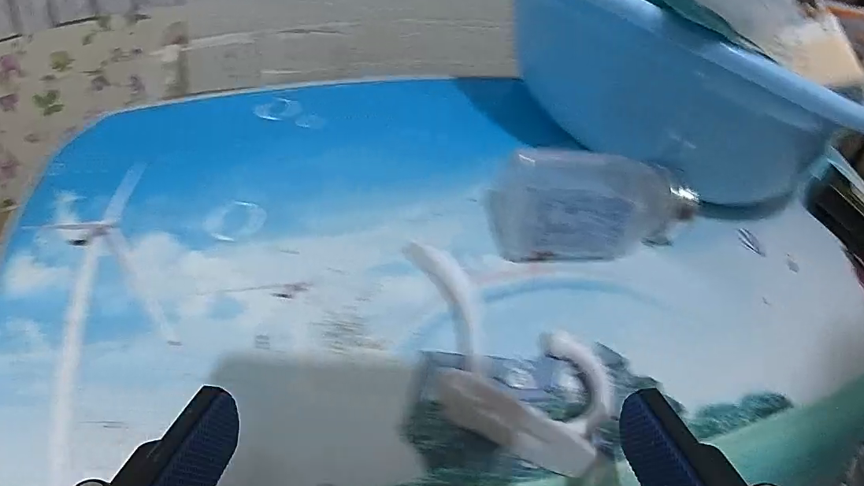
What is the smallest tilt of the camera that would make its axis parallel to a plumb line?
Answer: roughly 43°
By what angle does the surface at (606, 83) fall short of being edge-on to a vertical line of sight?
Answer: roughly 17°
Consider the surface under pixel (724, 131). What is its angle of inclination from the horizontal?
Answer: roughly 75°
